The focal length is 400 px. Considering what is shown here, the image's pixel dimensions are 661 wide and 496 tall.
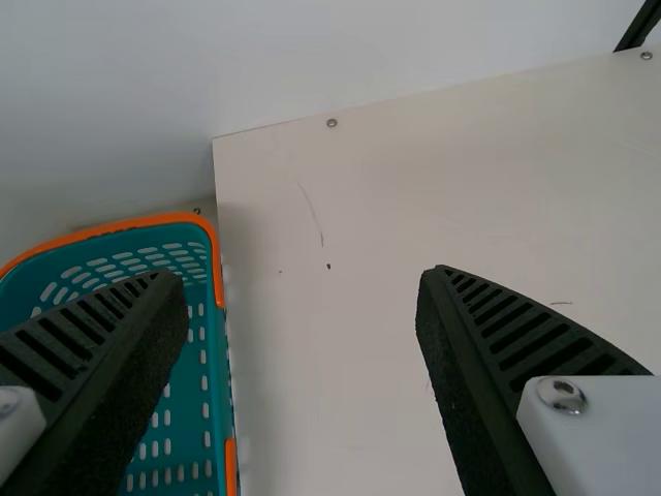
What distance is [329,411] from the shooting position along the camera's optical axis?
419mm

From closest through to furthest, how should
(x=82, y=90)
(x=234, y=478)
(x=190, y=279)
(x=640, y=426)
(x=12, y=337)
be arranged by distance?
(x=640, y=426)
(x=12, y=337)
(x=234, y=478)
(x=82, y=90)
(x=190, y=279)

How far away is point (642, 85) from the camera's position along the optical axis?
522mm

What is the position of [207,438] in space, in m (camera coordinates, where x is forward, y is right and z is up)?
(0.542, -0.167, -0.267)

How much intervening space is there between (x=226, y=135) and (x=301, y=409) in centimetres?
38.2

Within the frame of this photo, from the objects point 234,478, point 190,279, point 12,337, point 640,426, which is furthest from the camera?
point 190,279

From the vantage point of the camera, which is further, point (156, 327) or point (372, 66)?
point (372, 66)

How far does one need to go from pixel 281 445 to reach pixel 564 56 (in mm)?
605

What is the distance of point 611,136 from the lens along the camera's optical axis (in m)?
0.50

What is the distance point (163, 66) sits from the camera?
45.8 cm

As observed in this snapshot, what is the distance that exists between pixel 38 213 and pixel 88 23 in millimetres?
359

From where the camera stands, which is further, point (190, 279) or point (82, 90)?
point (190, 279)

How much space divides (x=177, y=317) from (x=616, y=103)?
0.61 metres

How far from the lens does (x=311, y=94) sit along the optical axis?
53.6cm

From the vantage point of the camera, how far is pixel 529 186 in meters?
0.49

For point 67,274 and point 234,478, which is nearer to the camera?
point 234,478

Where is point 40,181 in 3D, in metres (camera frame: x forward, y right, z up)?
(0.577, -0.419, 0.087)

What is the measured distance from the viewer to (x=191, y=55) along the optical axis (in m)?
0.45

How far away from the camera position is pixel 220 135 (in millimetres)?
576

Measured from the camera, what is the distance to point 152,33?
41.9 cm

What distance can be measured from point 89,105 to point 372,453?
0.51 meters

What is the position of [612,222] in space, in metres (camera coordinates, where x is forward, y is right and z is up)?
(0.458, 0.325, 0.022)

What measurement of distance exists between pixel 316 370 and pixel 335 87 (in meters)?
0.36
